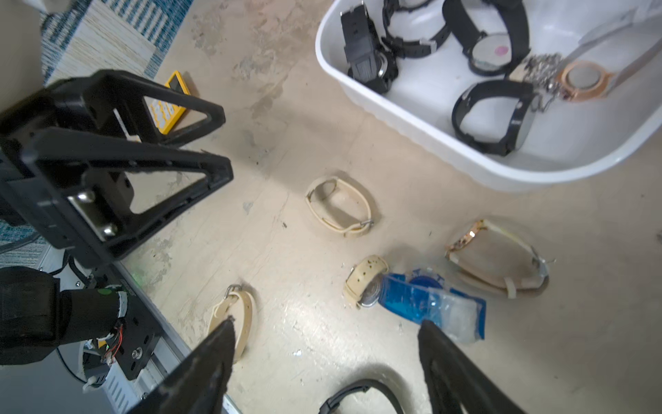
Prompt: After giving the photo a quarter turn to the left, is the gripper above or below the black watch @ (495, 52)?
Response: Below.

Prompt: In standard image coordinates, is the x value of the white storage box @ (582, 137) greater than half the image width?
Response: Yes.

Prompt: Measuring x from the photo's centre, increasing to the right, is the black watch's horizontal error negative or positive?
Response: Positive.

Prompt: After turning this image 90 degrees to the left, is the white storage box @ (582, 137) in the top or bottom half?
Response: Top.

